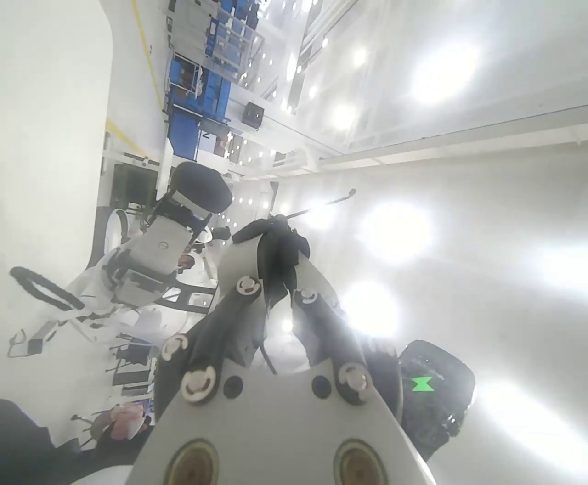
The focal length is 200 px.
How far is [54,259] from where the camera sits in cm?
38.2

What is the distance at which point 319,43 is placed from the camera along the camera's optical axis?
485.1 centimetres

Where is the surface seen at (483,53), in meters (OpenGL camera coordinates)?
(1.769, 1.659, -1.807)

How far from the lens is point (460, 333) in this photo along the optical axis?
174.5 cm

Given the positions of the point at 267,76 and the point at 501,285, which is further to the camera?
the point at 267,76

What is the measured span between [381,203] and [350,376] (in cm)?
298.8

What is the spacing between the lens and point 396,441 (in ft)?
0.176

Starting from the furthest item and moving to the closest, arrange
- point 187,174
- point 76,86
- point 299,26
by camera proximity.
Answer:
1. point 299,26
2. point 76,86
3. point 187,174

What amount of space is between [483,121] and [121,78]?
3.574 m

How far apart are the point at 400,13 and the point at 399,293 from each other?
3.786 meters

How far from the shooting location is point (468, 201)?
6.192 ft

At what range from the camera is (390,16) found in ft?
9.837

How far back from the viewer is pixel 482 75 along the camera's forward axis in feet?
5.952

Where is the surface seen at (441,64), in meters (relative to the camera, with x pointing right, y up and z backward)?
(1.604, 1.780, -2.065)

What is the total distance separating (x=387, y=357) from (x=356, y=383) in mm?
23

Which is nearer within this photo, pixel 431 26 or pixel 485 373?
pixel 485 373

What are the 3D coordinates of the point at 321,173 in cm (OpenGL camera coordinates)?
(76.5, 131.5, -400.4)

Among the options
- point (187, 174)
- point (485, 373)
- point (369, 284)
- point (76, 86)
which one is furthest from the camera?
point (369, 284)

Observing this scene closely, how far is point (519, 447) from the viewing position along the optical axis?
1.378 meters

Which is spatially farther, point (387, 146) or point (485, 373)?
point (387, 146)

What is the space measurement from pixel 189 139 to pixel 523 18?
199.82 inches

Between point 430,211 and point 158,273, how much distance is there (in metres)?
2.580

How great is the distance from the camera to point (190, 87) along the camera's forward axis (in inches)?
177.70
